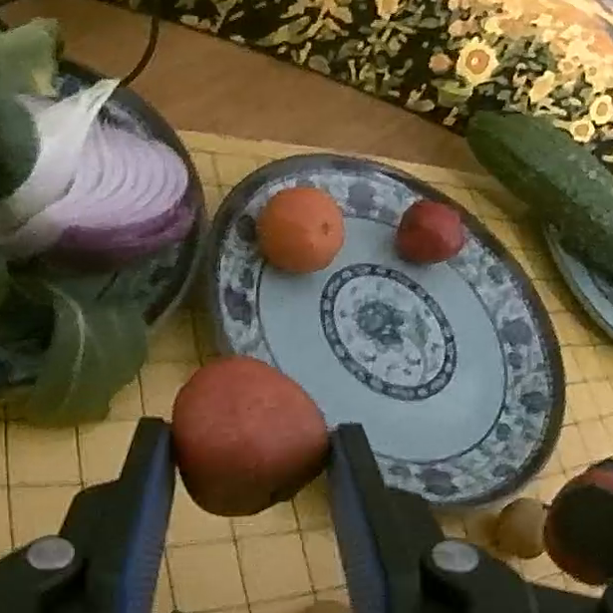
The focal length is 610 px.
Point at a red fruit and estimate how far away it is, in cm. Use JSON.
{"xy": [433, 228], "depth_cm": 26.8}
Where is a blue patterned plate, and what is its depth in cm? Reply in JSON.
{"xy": [445, 359], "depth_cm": 25.8}
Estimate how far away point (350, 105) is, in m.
0.37
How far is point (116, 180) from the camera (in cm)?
19.0
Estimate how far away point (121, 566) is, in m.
0.08
